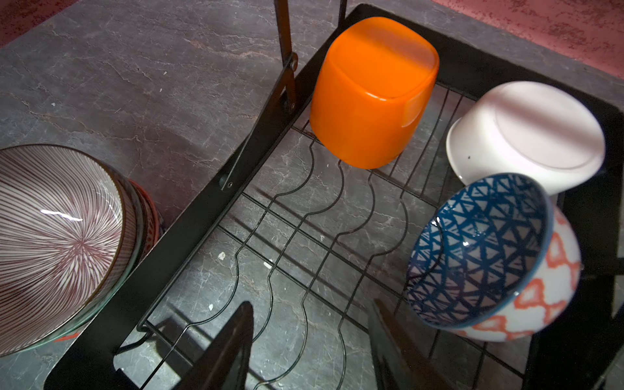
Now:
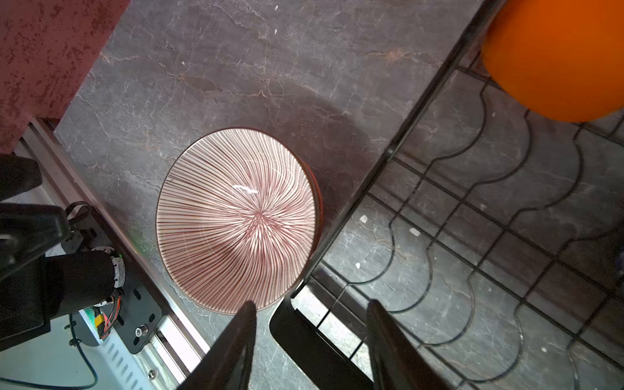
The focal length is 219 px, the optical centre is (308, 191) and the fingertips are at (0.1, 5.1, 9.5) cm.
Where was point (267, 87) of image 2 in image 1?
[143, 134]
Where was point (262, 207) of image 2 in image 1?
[85, 236]
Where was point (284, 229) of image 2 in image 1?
[109, 257]
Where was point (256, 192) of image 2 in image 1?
[80, 220]
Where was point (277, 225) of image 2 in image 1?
[100, 254]
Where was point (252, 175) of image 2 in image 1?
[75, 201]
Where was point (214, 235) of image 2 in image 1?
[5, 271]
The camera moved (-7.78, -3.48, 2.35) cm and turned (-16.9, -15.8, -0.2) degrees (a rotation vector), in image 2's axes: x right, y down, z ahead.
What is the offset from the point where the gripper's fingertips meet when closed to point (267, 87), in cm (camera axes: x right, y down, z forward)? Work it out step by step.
Match in image 1: (143, 134)
Lens distortion: small
Corrected for the turn = (143, 134) rotated by (16.9, 15.8, 0.2) degrees = (211, 72)
Shift in x = 211 - 267 = -56 px
Pixels from centre = 211 - 308 = -97 px
Depth = (focal length · move right - pixels from centre · move ahead) / shift = (219 · (-7.78) - (-97) · 2.35) / (-56) = (-1703.82 - (-227.95)) / (-56) = -1475.87 / (-56) = 26.4 cm
Right of the camera ≈ -4.8 cm
Down from the camera ≈ -11.6 cm
Offset = (right, down, depth) - fingertips = (-4.8, -11.6, 26.4) - (0.1, 5.1, 9.5) = (-4.9, -16.7, 16.9) cm
Between the fingers? no
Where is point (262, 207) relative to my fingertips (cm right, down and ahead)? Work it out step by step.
Match in image 1: (85, 236)
Lens distortion: small
Corrected for the turn = (85, 236) rotated by (16.9, 15.8, 0.2) degrees = (185, 168)
Shift in x = 185 - 262 = -77 px
Pixels from centre = 185 - 308 = -123 px
Depth = (focal length · move right - pixels from centre · move ahead) / shift = (219 · (-7.78) - (-123) · 2.35) / (-77) = (-1703.82 - (-289.05)) / (-77) = -1414.77 / (-77) = 18.4 cm
Right of the camera = (x - centre x) · depth / focal length = (262 - 308) · 18.4 / 219 = -3.9 cm
Down from the camera = (y - centre y) · depth / focal length = (207 - 191) · 18.4 / 219 = 1.3 cm
Offset = (right, down, depth) - fingertips = (-3.9, 1.3, 18.4) - (0.1, 5.1, 9.5) = (-4.0, -3.8, 8.9) cm
Between the fingers? no
